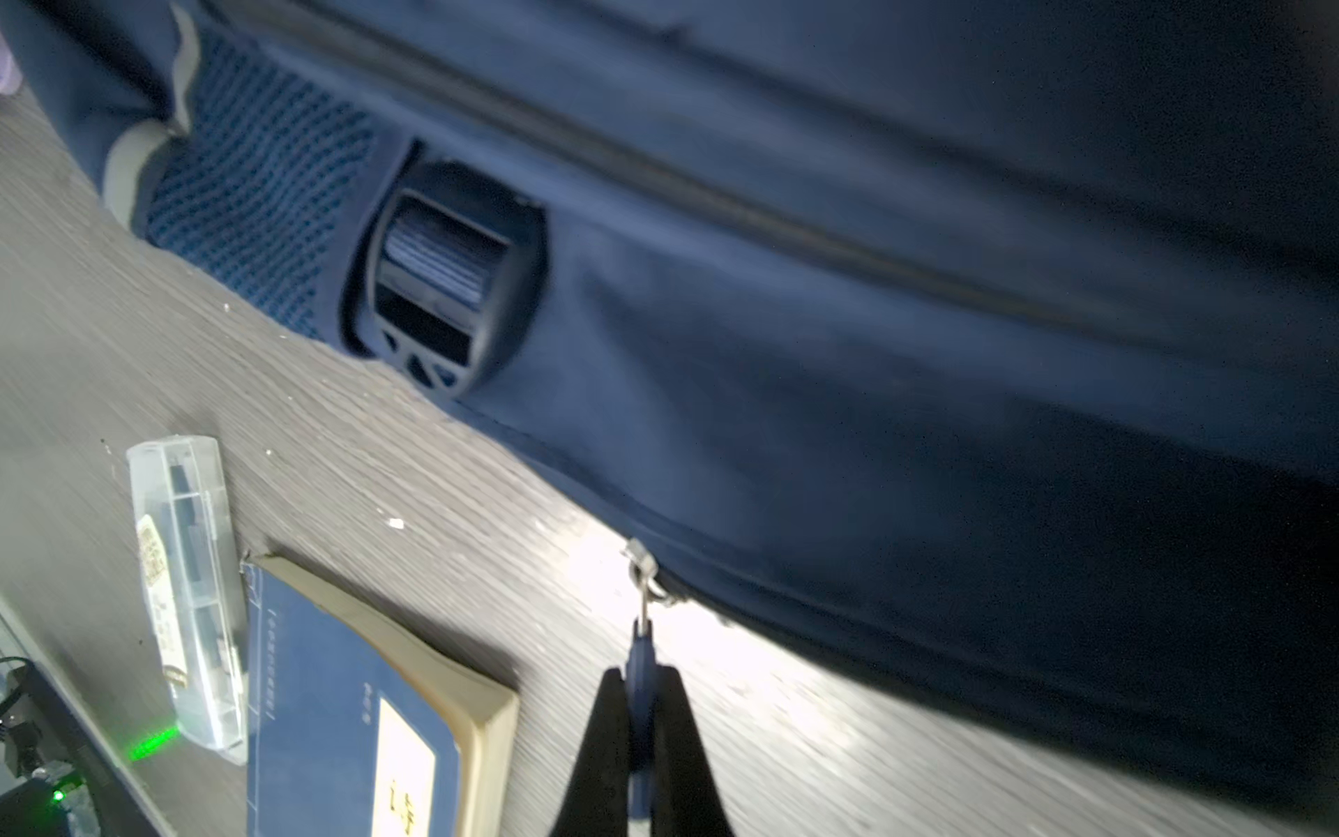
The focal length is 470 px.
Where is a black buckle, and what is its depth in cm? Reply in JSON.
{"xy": [457, 234], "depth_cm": 9.2}
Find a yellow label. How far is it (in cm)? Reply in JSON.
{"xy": [406, 759], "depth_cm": 15.5}
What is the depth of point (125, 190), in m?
0.139
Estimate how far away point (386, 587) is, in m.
0.176
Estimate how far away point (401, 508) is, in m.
0.168
